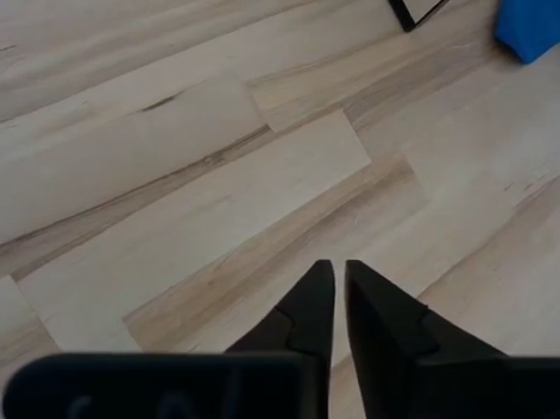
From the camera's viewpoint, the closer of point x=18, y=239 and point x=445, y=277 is point x=18, y=239.
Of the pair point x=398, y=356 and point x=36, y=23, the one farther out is point x=36, y=23.
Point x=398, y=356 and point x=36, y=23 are 23.8cm apart.
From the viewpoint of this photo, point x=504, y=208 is 28.5cm away.
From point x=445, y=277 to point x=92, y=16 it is 27.1cm.
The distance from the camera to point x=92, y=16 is 21.4cm.
